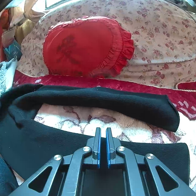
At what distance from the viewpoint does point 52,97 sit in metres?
0.190

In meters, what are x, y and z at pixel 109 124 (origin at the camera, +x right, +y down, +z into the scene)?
(0.020, 0.046, 0.155)

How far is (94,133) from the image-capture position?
5.65 inches

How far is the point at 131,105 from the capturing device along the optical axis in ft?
0.496

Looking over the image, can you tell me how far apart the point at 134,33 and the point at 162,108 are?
15.63 inches

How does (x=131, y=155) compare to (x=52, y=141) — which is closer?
(x=131, y=155)

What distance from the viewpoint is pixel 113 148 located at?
0.078 meters

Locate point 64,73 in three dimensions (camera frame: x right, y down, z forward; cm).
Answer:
(-14.0, -10.4, 37.2)

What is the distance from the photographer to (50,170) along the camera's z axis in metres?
0.050

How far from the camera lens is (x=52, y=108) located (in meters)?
0.201

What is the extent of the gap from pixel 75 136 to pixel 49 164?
73mm

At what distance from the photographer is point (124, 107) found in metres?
0.159

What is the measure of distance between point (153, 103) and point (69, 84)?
248 millimetres

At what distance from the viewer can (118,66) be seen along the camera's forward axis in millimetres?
349

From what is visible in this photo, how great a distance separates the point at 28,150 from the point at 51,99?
12.2 cm

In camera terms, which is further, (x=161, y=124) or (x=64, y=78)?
(x=64, y=78)

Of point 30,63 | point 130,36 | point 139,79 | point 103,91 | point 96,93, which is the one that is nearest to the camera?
point 96,93
